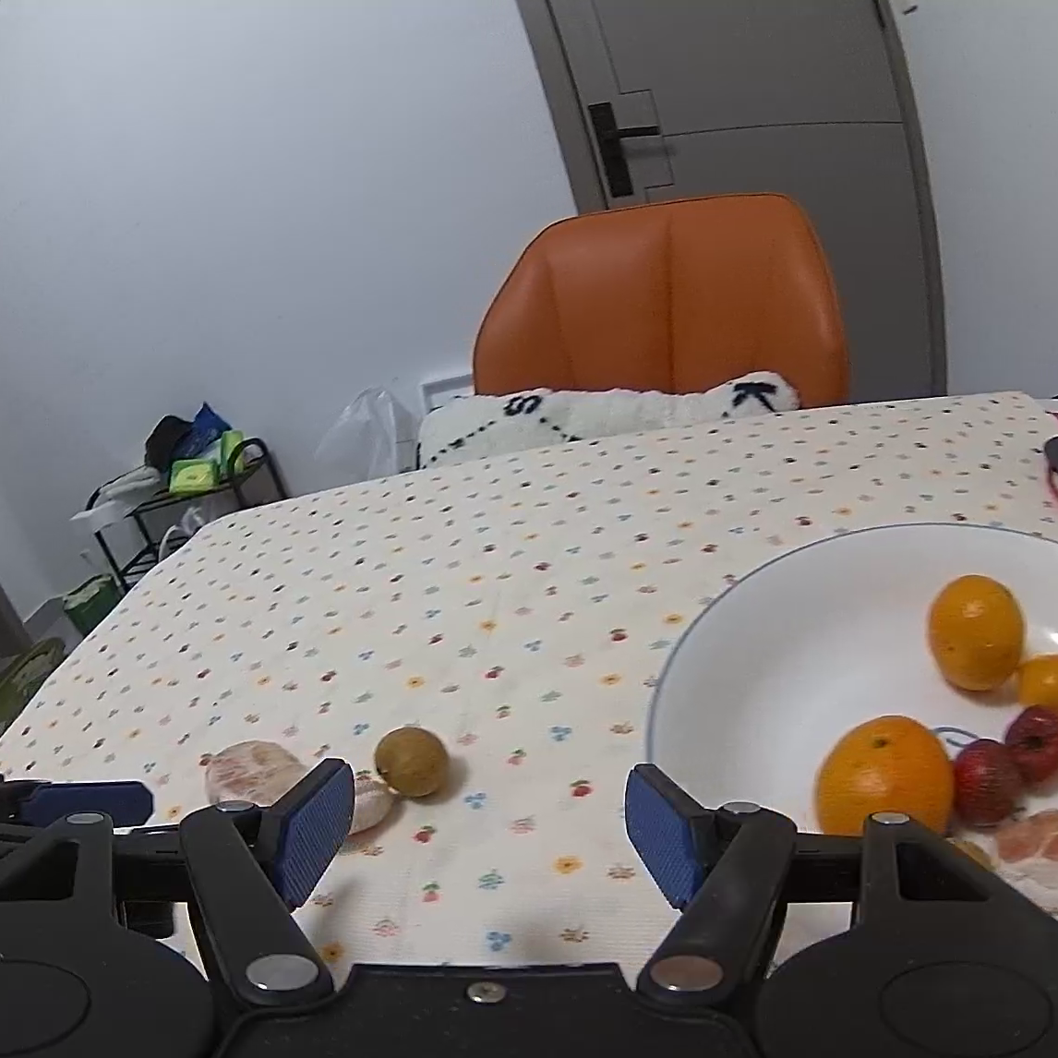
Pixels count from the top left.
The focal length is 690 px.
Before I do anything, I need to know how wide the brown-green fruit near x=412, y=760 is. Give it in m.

0.026 meters

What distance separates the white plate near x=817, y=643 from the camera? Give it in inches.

9.1 inches

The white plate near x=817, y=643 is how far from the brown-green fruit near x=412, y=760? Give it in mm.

152 millimeters

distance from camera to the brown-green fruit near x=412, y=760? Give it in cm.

23.8 centimeters

